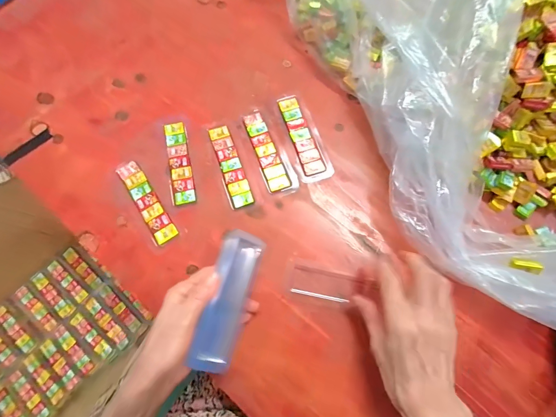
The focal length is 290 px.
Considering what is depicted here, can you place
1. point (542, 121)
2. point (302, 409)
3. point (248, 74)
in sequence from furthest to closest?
point (248, 74) → point (542, 121) → point (302, 409)

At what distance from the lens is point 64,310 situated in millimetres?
660

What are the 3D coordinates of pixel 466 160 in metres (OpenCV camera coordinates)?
(0.208, -0.053, 0.320)

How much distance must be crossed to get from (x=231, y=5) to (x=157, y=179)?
0.330m

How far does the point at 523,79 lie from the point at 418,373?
0.351 meters

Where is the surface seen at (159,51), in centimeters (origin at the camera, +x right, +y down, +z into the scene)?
(-19.0, -25.1, 46.5)

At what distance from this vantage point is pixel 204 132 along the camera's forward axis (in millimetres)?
400

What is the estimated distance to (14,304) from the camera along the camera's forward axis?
66.0cm

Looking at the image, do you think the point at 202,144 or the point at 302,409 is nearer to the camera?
the point at 302,409

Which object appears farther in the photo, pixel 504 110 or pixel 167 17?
pixel 167 17

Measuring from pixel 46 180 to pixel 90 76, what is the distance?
172 millimetres

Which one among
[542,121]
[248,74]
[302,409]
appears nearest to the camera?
[302,409]

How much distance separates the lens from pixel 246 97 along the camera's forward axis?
1.402 feet

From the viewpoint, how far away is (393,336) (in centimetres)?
25.8

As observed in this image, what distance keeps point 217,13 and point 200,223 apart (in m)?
0.360

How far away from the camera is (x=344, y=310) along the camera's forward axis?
13.13 inches

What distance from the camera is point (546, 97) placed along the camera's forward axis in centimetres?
34.0

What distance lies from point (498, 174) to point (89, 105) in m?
0.565

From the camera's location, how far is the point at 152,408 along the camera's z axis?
0.860ft

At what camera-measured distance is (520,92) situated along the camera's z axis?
13.69 inches

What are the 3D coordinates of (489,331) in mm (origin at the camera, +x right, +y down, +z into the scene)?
(243, 142, 334)

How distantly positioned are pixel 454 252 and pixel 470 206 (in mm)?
57

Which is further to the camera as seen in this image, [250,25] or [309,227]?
[250,25]
